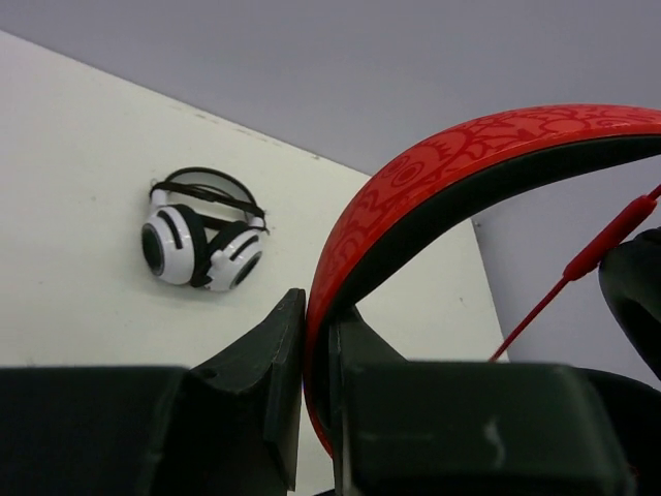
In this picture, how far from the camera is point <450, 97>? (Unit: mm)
The camera is 719mm from point <450, 97>.

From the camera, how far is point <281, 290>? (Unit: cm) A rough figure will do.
Roughly 62cm from the viewpoint.

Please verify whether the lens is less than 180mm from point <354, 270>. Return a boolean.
True

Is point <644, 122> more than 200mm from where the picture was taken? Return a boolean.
False

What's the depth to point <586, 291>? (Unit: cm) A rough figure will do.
I'd estimate 78cm.

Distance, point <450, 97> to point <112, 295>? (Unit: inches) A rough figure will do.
Close to 25in.

